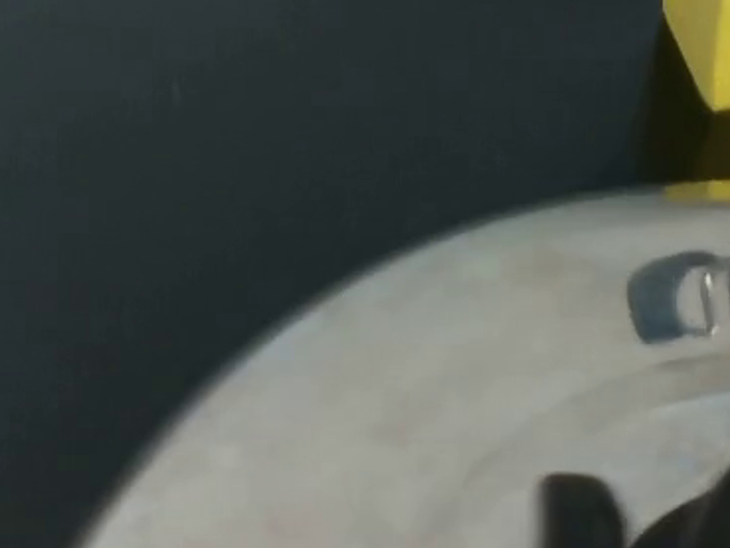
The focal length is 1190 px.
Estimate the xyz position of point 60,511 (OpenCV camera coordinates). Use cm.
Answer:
(-4.9, 3.9, 19.7)

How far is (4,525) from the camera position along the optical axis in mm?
197

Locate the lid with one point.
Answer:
(368, 527)

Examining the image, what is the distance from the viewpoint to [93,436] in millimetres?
206

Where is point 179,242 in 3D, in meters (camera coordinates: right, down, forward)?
(-0.036, -0.006, 0.233)

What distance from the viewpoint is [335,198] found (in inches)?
9.28

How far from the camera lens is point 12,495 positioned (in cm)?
20.0

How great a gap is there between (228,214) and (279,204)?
0.034 feet

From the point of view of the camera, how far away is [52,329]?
22.2cm

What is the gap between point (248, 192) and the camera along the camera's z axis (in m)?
0.240

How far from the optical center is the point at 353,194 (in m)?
0.236

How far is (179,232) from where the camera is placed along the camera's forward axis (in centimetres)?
23.4
